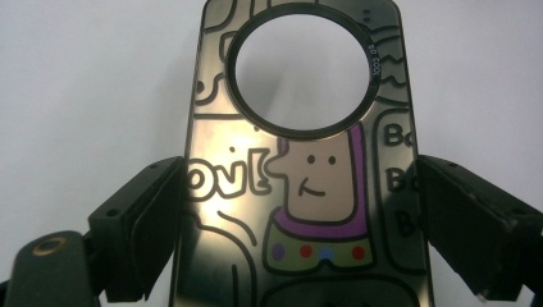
- lens-to-case at column 320, row 186 distance: 8.2 centimeters
- lens-to-point column 121, row 94 distance: 14.8 centimeters
- lens-to-point column 401, row 113 distance: 9.0 centimeters
